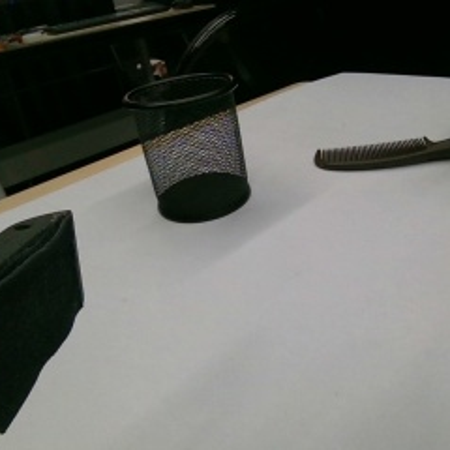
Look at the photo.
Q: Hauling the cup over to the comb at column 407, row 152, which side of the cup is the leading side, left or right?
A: Right.
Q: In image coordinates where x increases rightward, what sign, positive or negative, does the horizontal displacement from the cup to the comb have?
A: Positive.
